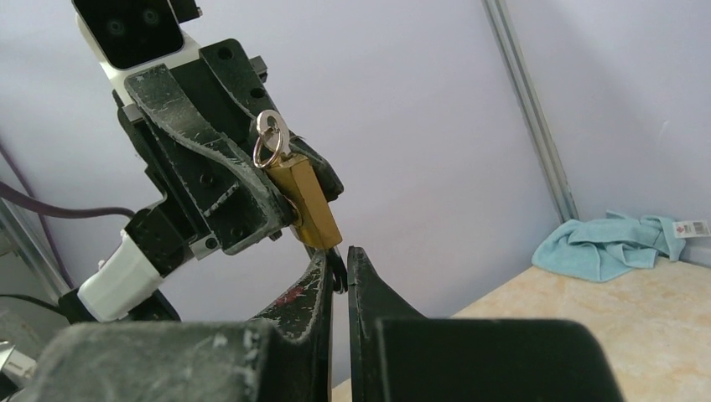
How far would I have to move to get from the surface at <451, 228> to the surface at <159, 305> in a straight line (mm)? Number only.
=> 606
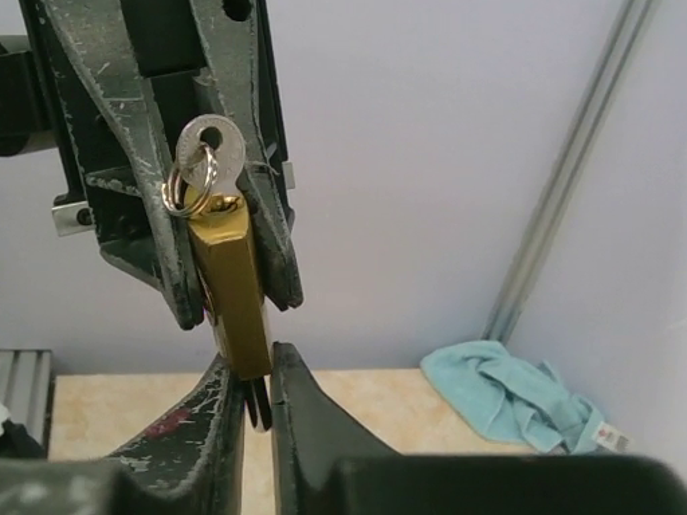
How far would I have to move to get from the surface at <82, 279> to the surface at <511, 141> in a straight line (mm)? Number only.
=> 637
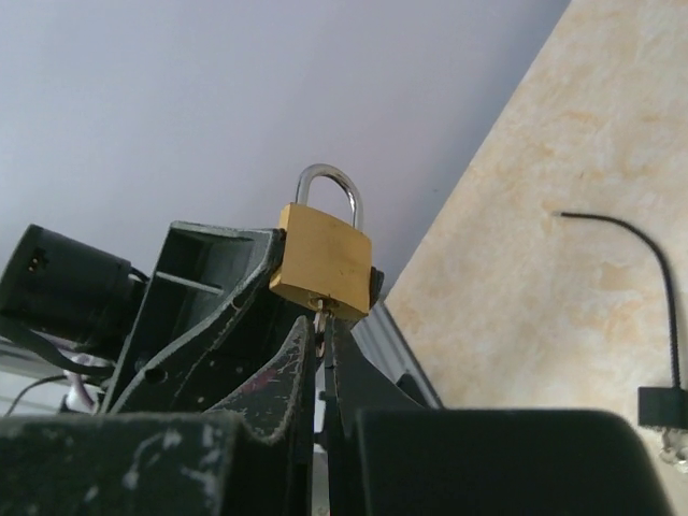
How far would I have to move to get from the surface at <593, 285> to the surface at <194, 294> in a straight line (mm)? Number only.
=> 408
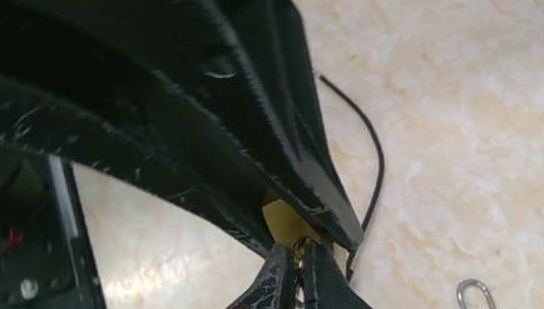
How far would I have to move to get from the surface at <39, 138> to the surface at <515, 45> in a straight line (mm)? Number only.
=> 604
